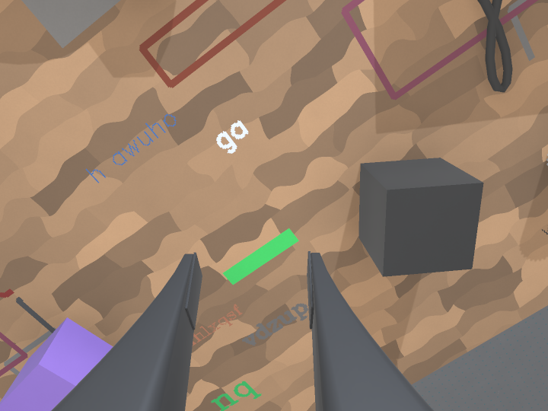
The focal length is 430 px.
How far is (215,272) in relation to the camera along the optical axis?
24.9 cm

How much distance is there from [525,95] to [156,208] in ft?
0.672

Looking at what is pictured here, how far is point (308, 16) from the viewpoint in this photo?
20.4cm

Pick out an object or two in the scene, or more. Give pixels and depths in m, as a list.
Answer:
- block [418, 215]: 0.197 m

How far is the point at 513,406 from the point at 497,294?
116.5 cm

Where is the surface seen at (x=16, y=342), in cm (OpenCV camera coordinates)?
(-15.3, 8.1, 25.5)

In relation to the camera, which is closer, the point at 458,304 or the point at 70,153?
the point at 70,153

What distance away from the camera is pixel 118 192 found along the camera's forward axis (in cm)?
22.7

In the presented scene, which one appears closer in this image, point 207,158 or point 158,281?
point 207,158

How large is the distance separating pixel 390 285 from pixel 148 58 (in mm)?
186

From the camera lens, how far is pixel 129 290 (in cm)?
24.9

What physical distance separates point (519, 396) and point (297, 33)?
1316 millimetres

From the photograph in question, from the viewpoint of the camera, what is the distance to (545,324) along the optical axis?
1.090 m

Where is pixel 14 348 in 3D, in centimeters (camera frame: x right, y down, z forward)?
(-15.5, 8.6, 25.7)

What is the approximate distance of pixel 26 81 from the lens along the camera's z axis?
8.05 inches

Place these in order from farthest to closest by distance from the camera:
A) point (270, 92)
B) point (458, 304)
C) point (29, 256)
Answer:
point (458, 304), point (29, 256), point (270, 92)

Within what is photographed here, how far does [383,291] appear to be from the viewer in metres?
0.263

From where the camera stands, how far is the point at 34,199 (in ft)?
0.738
